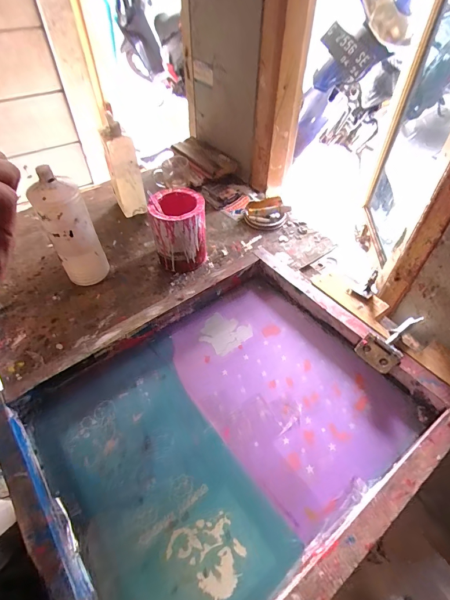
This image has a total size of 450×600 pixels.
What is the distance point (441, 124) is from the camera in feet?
4.347

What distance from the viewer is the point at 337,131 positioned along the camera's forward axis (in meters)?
1.747

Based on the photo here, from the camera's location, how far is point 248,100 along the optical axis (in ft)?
3.397

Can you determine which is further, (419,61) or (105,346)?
(419,61)

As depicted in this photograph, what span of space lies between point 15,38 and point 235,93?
0.600 metres

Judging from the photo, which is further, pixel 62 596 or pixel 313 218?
pixel 313 218

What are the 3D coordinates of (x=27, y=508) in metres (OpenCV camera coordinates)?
(-0.236, 0.249, 0.394)

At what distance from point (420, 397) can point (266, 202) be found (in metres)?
0.535

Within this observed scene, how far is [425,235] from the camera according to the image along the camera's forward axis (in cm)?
60.7

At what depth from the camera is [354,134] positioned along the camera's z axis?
1.837m

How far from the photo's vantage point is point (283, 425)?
1.626 feet

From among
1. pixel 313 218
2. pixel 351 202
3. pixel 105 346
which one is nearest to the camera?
pixel 105 346

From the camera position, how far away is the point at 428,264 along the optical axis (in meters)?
0.625

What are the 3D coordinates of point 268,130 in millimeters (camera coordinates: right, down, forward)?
(108, -416, 811)

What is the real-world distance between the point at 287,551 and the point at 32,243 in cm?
75.1

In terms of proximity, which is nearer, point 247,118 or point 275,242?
point 275,242

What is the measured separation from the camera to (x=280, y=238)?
0.779 meters

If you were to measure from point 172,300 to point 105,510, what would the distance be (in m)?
0.327

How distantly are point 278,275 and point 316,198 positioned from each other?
2.935 feet

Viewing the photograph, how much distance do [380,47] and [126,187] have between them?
1.360 metres

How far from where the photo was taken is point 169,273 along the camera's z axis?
2.302 feet

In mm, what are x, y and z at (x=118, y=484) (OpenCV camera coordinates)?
(-145, 249, 445)

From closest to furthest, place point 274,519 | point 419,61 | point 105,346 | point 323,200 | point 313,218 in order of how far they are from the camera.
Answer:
point 274,519
point 105,346
point 419,61
point 313,218
point 323,200
